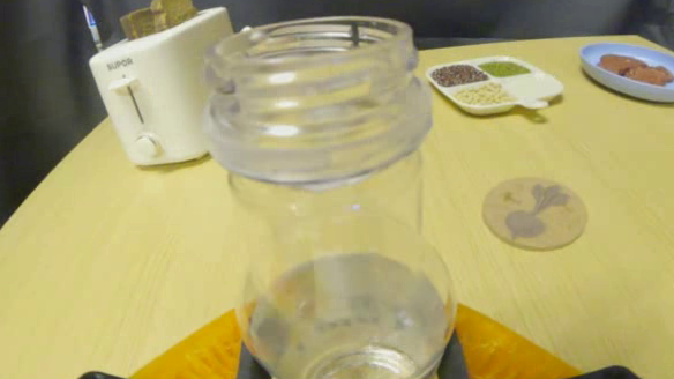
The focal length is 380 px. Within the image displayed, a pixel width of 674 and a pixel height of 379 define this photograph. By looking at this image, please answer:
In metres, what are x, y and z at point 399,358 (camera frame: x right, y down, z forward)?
(0.017, 0.056, 0.097)

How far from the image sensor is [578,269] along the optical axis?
204mm

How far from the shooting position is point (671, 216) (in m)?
0.217

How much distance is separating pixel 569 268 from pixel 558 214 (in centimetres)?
5.3

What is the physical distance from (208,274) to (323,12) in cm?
64.9

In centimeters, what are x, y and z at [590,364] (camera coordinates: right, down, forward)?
(13.7, 11.8, 15.5)

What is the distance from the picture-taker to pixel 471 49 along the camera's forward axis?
0.559 meters

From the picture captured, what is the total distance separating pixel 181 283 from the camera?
9.28 inches

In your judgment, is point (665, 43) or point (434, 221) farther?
point (665, 43)

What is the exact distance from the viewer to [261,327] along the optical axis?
100 mm

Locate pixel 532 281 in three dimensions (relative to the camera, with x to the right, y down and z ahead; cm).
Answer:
(11.8, 6.7, 20.4)

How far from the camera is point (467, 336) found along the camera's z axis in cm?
11.0

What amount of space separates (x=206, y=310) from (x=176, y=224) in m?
0.104

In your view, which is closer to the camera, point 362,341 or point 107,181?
point 362,341

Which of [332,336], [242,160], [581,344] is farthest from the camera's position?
[581,344]

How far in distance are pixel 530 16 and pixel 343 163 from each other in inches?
33.62

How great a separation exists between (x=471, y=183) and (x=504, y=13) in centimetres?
63.7

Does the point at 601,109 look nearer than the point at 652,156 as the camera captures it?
No

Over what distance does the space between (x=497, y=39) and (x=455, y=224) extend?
66.3 cm

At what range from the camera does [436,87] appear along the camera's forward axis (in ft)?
1.374

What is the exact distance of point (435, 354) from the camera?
0.325 ft

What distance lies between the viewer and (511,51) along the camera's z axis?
523mm

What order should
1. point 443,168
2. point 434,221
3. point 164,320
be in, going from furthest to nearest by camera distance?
1. point 443,168
2. point 434,221
3. point 164,320
